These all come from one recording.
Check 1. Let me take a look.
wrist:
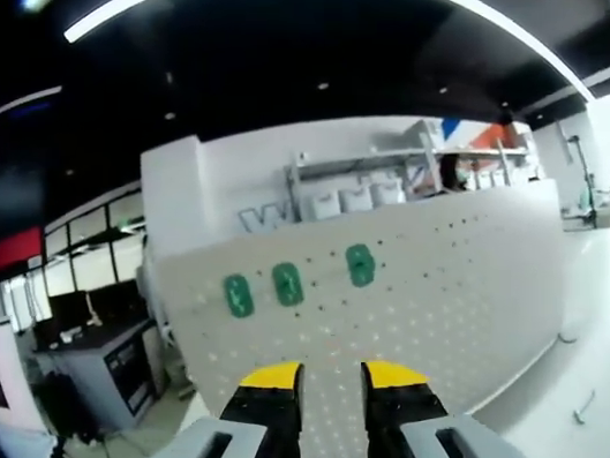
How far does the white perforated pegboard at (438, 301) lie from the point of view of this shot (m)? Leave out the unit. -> 0.258
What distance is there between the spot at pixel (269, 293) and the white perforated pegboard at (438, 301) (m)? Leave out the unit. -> 0.201
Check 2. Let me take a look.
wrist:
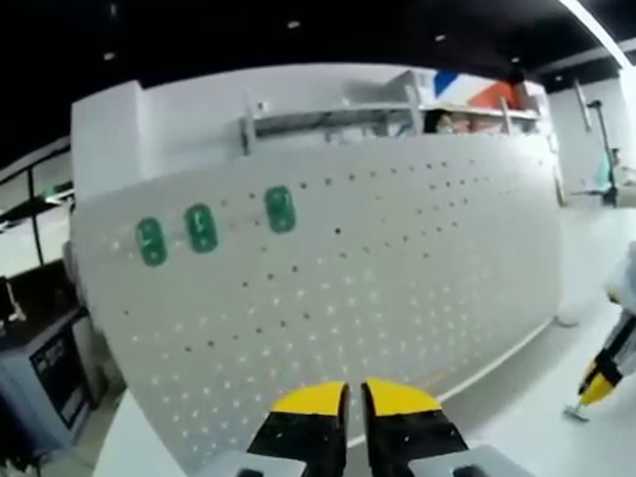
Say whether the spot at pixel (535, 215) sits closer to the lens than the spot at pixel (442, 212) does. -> no
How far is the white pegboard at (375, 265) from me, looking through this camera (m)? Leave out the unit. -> 0.314
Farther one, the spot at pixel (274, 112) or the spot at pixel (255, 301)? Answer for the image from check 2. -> spot at pixel (274, 112)
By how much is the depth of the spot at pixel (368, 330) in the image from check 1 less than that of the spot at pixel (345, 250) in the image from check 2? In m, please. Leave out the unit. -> 0.056
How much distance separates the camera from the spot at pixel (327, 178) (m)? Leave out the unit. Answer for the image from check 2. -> 0.292
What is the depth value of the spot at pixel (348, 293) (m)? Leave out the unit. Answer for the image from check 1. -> 0.247
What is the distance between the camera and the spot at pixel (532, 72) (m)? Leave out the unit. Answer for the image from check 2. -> 3.157
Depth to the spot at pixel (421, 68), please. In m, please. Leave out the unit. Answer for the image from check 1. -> 2.061
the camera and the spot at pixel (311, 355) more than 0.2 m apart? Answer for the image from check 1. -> yes
